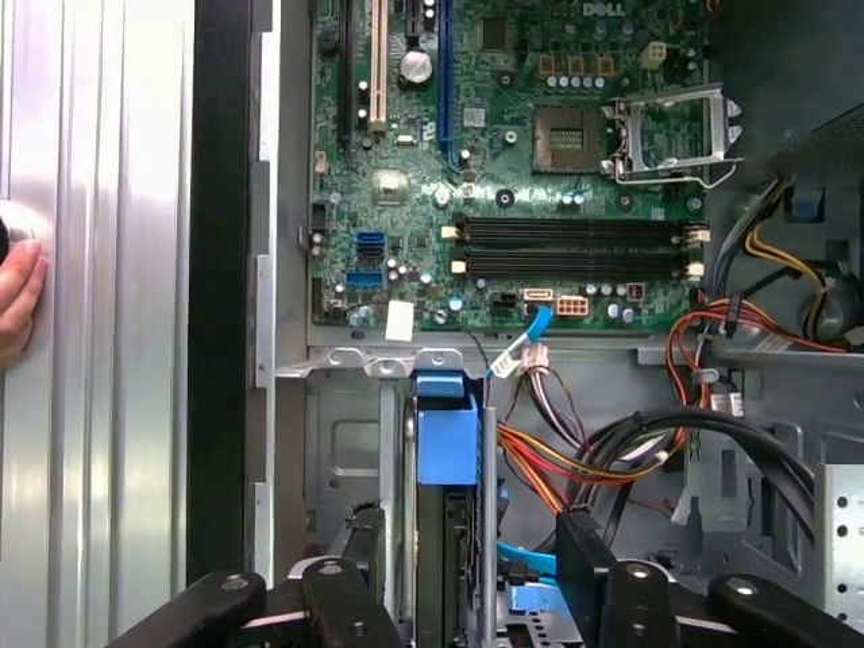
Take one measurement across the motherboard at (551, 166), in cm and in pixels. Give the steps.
Physical span ≈ 22.9 cm
Endpoints: (313, 166), (691, 166)
Span in the image = 691 − 313 = 378 px
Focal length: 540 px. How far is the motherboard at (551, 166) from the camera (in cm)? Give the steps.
Distance = focal length × physical span / span in the image = 540 × 22.9 / 378 = 32.7 cm
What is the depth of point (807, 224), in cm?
34.7
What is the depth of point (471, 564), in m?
0.197
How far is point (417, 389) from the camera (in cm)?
18.7
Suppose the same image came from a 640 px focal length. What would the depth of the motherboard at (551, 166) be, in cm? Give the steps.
Distance = focal length × physical span / span in the image = 640 × 22.9 / 378 = 38.8 cm
